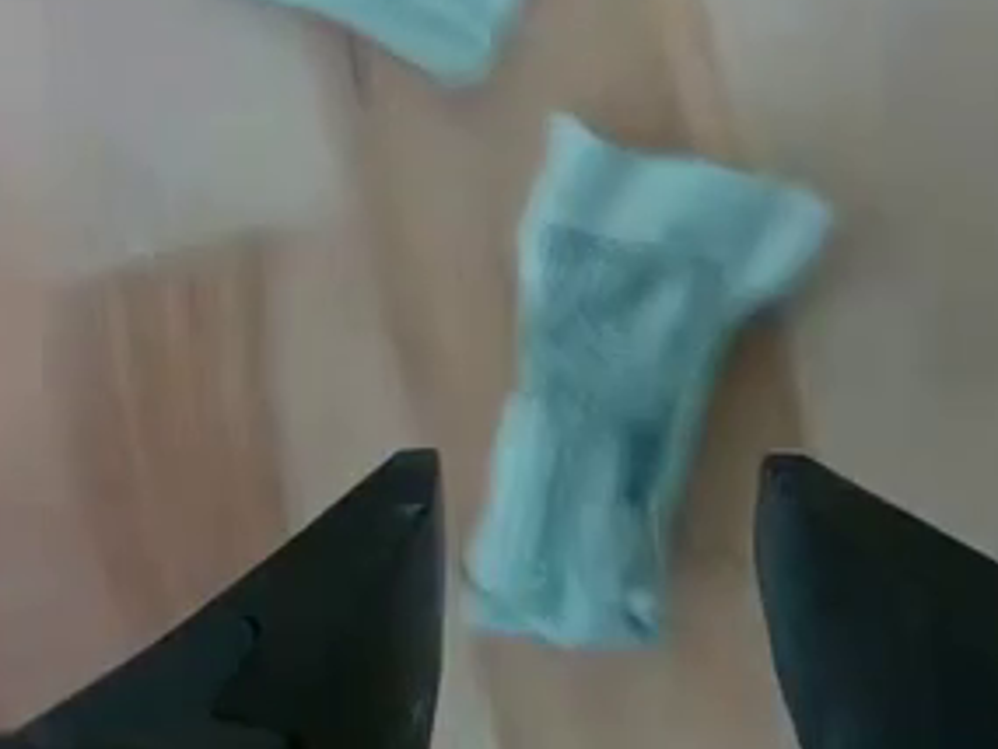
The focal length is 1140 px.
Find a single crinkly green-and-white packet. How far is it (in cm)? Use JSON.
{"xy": [618, 379], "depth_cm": 12.2}
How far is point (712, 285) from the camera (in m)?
0.120
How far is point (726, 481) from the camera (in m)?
0.125
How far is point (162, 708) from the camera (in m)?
0.060
